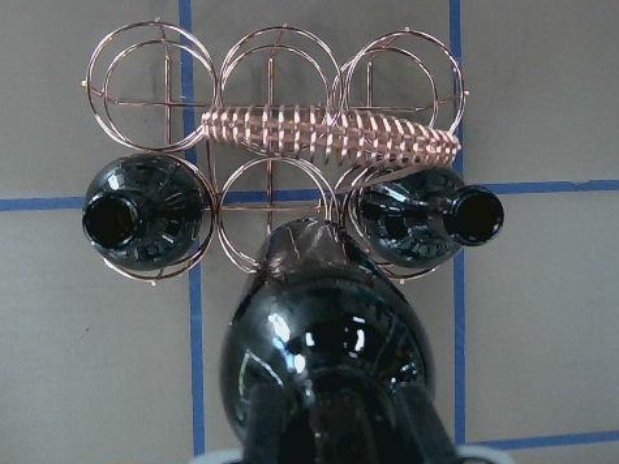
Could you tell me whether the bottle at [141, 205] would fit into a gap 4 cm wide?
no
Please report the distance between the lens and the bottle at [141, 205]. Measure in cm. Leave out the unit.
27.4
